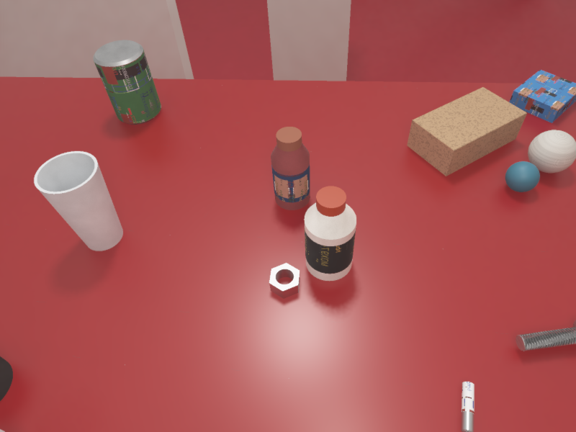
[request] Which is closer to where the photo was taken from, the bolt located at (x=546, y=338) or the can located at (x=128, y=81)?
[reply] The bolt is closest.
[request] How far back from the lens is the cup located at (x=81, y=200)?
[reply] It's 18.6 inches away.
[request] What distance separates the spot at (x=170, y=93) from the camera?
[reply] Approximately 30.2 inches.
